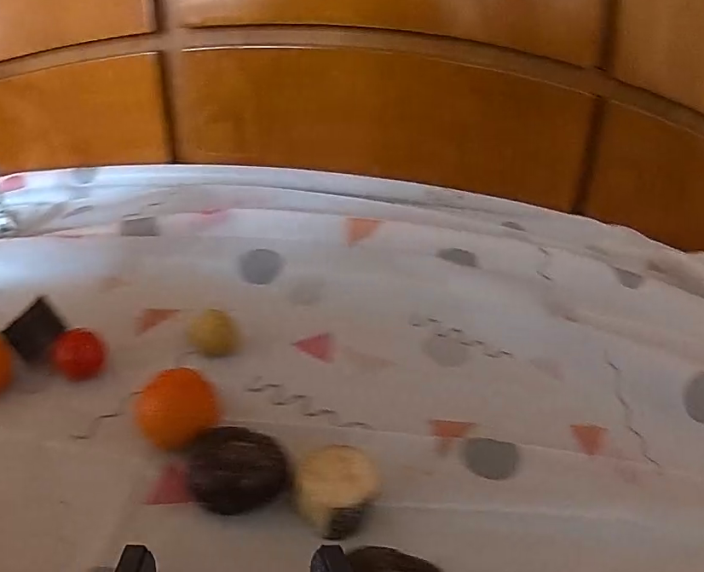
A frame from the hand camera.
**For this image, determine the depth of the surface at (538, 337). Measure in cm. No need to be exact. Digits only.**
32

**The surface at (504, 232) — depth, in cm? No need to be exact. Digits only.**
43

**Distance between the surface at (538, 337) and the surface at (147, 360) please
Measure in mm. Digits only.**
239

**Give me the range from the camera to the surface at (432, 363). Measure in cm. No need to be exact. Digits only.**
30

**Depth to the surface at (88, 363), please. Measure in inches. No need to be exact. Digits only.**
10

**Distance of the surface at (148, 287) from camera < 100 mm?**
no

